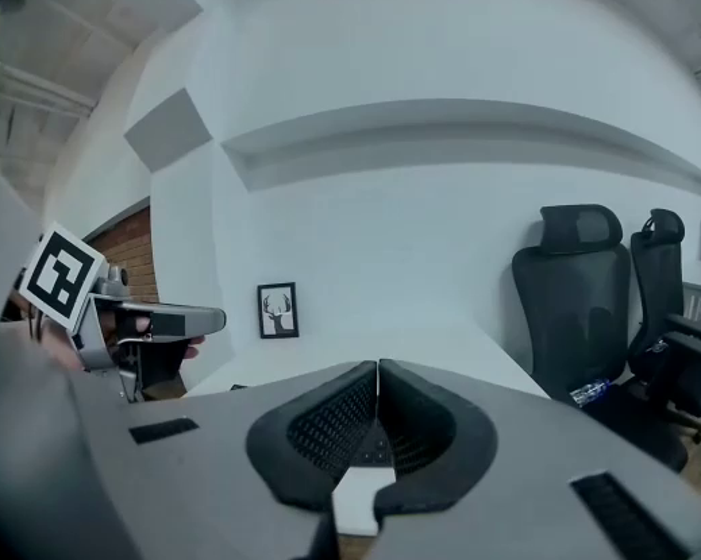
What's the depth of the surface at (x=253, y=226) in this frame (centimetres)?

77

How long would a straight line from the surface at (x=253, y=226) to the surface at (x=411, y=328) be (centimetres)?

72

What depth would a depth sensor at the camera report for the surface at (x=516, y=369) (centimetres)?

36

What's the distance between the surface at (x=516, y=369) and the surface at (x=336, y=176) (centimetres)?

78

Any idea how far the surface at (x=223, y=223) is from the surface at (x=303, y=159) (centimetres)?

36

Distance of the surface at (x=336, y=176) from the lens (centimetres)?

67

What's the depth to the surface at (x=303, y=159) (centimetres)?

69

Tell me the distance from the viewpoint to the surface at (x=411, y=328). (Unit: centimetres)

70

